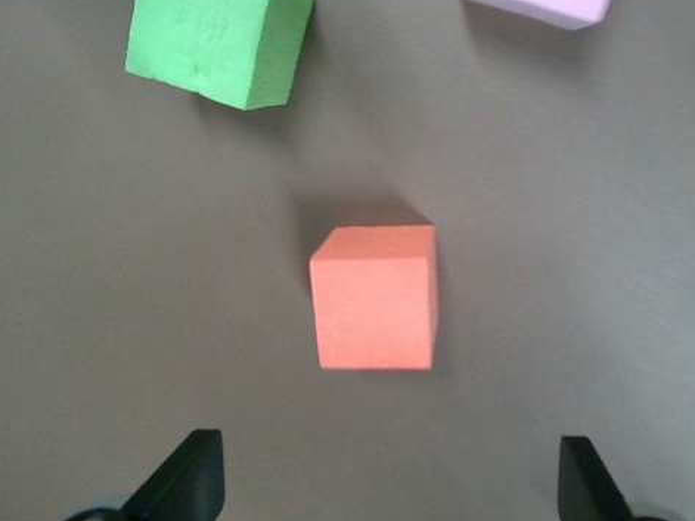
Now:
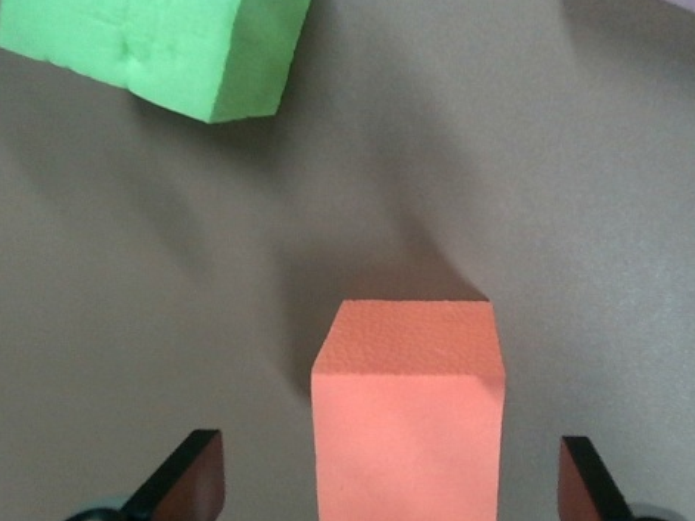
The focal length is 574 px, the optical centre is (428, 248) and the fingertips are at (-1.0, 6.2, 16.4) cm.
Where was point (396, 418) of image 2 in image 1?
[364, 288]
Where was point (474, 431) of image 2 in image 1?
[414, 296]
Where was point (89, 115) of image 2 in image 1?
[170, 109]
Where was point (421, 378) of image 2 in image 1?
[377, 262]
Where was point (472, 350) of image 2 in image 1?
[415, 248]
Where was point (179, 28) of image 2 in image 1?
[226, 56]
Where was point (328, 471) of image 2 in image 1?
[324, 326]
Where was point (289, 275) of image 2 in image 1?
[298, 211]
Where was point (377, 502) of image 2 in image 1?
[355, 345]
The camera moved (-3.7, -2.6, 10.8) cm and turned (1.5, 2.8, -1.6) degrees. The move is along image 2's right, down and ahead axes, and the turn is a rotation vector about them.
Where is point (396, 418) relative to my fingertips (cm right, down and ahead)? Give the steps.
In image 1: (364, 288)
Lens distortion: small
Without the rotation = (364, 288) rotated by (-1.5, -2.8, 1.6) degrees = (334, 301)
Shift in y = 301 - 418 = -117 px
Pixels from centre = 301 - 248 = 53 px
Depth = (focal length * move down - pixels from centre * move ahead) / shift = (574 * (-2.6) - 53 * 10.8) / (-117) = (-1492.4 - 572.4) / (-117) = -2064.8 / (-117) = 17.6 cm
Right of the camera = (x - centre x) * depth / focal length = (396 - 428) * 17.6 / 574 = -1.0 cm
Down from the camera = (y - centre y) * depth / focal length = (418 - 248) * 17.6 / 574 = 5.2 cm
Offset = (right, down, depth) - fingertips = (-1.0, 5.2, 17.6) - (-1.0, 6.2, 16.4) = (0.0, -1.0, 1.2) cm
Between the fingers? maybe
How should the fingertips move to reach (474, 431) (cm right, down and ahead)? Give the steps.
In image 1: (414, 296)
Lens distortion: small
Without the rotation = (414, 296) rotated by (-1.5, -2.8, 1.6) degrees = (384, 311)
Shift in y = 311 - 431 = -120 px
Pixels from centre = 311 - 248 = 63 px
Depth = (focal length * move down - pixels from centre * move ahead) / shift = (574 * (-2.6) - 63 * 10.8) / (-120) = (-1492.4 - 680.4) / (-120) = -2172.8 / (-120) = 18.1 cm
Right of the camera = (x - centre x) * depth / focal length = (474 - 428) * 18.1 / 574 = 1.5 cm
Down from the camera = (y - centre y) * depth / focal length = (431 - 248) * 18.1 / 574 = 5.8 cm
Offset = (right, down, depth) - fingertips = (1.5, 5.8, 18.1) - (-1.0, 6.2, 16.4) = (2.5, -0.4, 1.7) cm
Between the fingers? no
